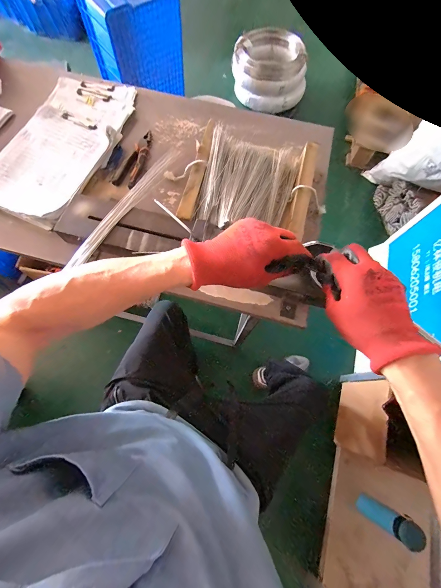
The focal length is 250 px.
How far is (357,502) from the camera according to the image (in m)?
0.81

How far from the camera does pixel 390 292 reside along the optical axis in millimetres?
253

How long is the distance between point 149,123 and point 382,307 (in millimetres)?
732

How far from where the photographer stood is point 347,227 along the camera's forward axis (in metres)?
1.55

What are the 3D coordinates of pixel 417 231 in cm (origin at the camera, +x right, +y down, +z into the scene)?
(79.0, -25.0, 100.5)

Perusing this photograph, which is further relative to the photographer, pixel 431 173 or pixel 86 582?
pixel 431 173

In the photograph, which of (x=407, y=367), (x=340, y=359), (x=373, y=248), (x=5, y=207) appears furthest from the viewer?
(x=373, y=248)

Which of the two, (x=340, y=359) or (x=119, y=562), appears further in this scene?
(x=340, y=359)

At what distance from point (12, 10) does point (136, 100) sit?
1.86 meters

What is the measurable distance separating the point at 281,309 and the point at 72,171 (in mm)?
564

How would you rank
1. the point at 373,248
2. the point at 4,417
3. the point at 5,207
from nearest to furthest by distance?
1. the point at 4,417
2. the point at 5,207
3. the point at 373,248

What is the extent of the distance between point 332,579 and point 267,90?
2.18 metres

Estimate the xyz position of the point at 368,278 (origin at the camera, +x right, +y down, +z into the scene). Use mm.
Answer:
(150, -15, 253)

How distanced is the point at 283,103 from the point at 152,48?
823 millimetres

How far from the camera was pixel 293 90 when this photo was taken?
1499 millimetres

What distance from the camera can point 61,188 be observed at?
1.851 ft

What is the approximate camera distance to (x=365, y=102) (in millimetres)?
1385

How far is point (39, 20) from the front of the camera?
5.331 ft

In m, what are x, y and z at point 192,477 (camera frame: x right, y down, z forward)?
(-0.035, 0.228, 0.311)

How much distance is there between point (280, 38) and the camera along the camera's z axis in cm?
139.3

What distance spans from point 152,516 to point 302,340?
3.315 ft

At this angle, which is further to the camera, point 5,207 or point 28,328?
point 5,207

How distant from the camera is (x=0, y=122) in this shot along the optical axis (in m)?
0.64
